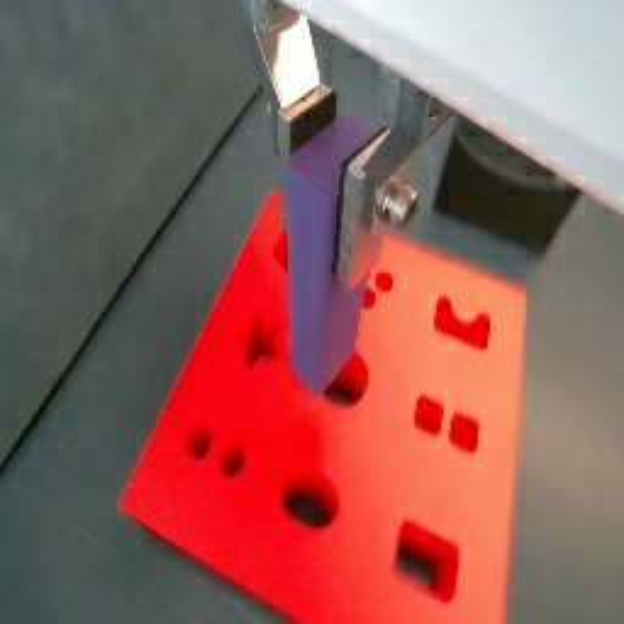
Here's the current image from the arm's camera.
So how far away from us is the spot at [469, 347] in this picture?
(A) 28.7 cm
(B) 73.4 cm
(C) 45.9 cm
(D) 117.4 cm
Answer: A
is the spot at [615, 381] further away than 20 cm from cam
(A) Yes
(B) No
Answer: A
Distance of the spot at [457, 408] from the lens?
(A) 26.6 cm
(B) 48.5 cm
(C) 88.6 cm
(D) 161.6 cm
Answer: A
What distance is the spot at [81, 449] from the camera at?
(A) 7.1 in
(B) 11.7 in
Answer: B
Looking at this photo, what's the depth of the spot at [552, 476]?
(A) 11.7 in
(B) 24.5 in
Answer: A
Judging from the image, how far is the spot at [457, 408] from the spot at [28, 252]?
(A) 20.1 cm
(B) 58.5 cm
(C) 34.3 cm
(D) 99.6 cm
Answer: C
